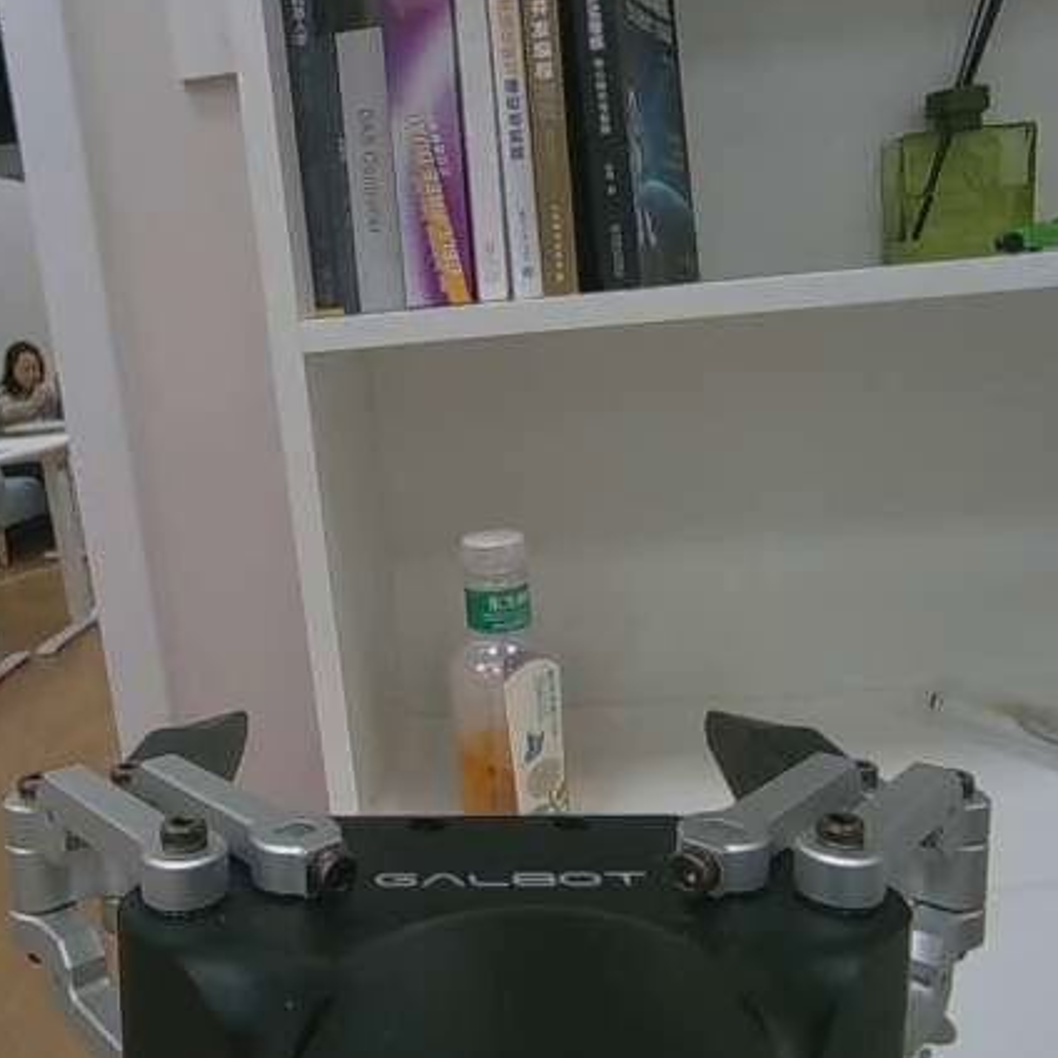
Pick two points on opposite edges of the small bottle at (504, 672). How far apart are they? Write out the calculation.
True size ≈ 6.6 cm
Edges: (453, 675), (558, 669)
Size in the image = √((558 - 453)² + (675 - 669)²) = 105 px
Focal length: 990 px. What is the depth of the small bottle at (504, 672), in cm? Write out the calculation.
Depth = focal length · true size / size in the image = 990 · 6.6 / 105 = 62.2 cm
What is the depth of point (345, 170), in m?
0.606
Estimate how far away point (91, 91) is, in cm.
77.1
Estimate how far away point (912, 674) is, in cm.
80.8
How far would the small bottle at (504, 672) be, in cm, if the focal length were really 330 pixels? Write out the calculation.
Depth = focal length · true size / size in the image = 330 · 6.6 / 105 = 20.7 cm
